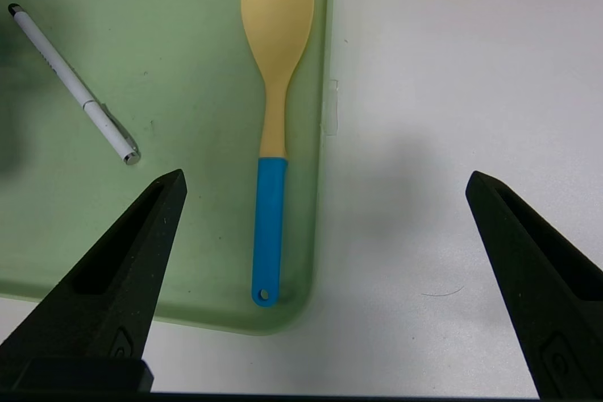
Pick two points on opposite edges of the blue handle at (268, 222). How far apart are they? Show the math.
Physical size ≈ 7.8 cm
Edges: (263, 306), (272, 157)
Size in pixels = √((272 - 263)² + (306 - 157)²) = 149 px
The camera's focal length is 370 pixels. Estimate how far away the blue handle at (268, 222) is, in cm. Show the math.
Distance = focal length × physical size / size in pixels = 370 × 7.8 / 149 = 19.4 cm
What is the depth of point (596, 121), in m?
0.178
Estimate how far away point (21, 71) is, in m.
0.247
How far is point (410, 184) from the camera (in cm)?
19.5
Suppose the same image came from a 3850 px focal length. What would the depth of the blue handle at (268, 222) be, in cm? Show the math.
Distance = focal length × physical size / size in pixels = 3850 × 7.8 / 149 = 201.5 cm
